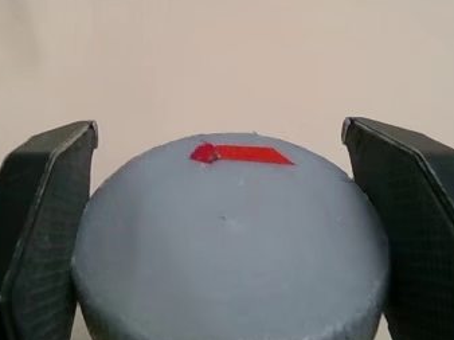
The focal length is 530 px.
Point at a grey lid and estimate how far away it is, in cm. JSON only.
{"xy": [233, 268], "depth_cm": 7.0}
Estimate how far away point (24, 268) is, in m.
0.060
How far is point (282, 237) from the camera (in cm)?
7.4
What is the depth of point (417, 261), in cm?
7.0
